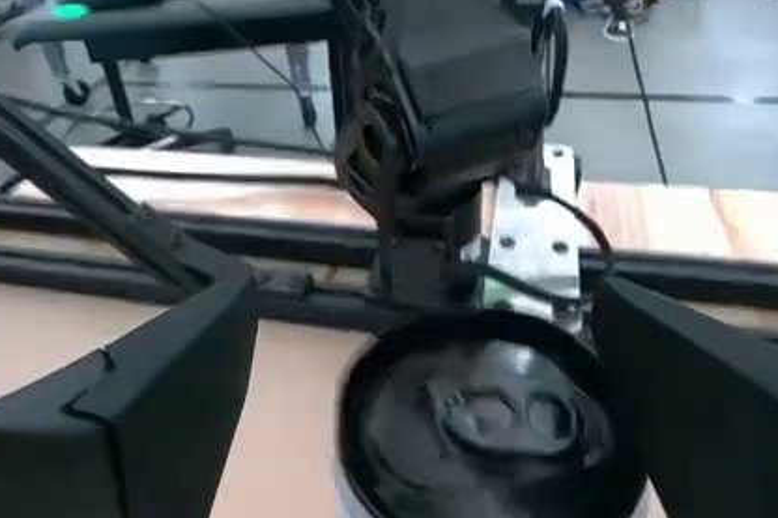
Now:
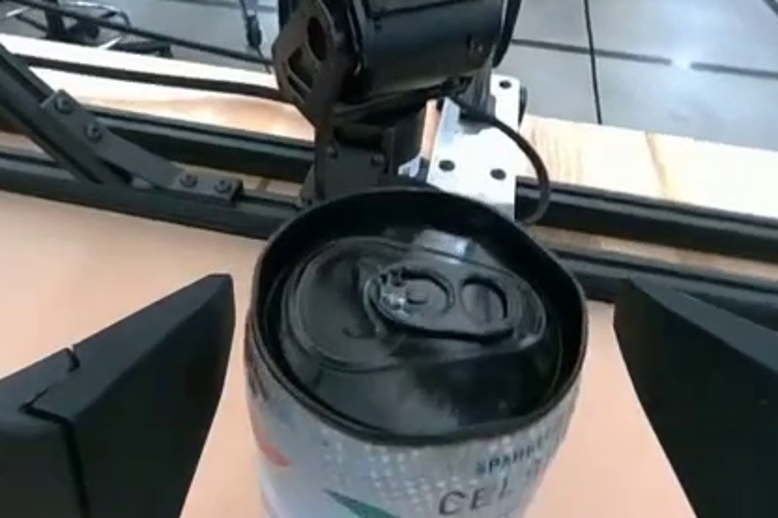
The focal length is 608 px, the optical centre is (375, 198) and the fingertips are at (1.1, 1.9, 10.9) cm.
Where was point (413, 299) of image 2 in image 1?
[482, 419]
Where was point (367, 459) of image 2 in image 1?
out of view
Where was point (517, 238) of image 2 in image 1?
[578, 352]
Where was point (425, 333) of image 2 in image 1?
[495, 454]
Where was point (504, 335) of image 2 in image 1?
[569, 452]
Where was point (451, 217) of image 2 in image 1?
[515, 331]
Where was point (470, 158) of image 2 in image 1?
[530, 232]
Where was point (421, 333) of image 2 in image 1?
[492, 454]
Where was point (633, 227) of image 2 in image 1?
[704, 289]
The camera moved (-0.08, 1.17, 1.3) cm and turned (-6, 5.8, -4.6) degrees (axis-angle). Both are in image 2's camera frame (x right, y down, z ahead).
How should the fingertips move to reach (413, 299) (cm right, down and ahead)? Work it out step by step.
Match in image 1: (482, 419)
Lens distortion: small
Corrected for the turn = (482, 419) rotated by (6, -5.8, 4.6) degrees = (402, 352)
Parallax in y = 352 − 299 = 53 px
Pixels from centre = 352 − 198 = 154 px
Depth = (focal length × move down − pixels from centre × move ahead) ÷ parallax = (608 × 1.17 − 154 × 1.3) ÷ 53 = (711.36 − 200.2) ÷ 53 = 511.16 ÷ 53 = 9.6 cm
Right of the camera = (x − centre x) × depth ÷ focal length = (413 − 375) × 9.6 ÷ 608 = 0.6 cm
Down from the camera = (y − centre y) × depth ÷ focal length = (299 − 198) × 9.6 ÷ 608 = 1.6 cm
From the fingertips = (right, down, depth) − fingertips = (0.6, 1.6, 9.6) − (1.1, 1.9, 10.9) = (-0.5, -0.3, -1.3) cm
Between the fingers? yes
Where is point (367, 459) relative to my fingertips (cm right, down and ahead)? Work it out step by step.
Match in image 1: out of view, so can't triangulate
Depth by eye ≈ 8.9 cm
Right of the camera = (x − centre x) × depth ÷ focal length = (367 − 375) × 8.9 ÷ 608 = -0.1 cm
Down from the camera = (y − centre y) × depth ÷ focal length = (459 − 198) × 8.9 ÷ 608 = 3.8 cm
From the fingertips = (right, down, depth) − fingertips = (-0.1, 3.8, 8.9) − (1.1, 1.9, 10.9) = (-1.2, 1.9, -2.0) cm
Between the fingers? maybe
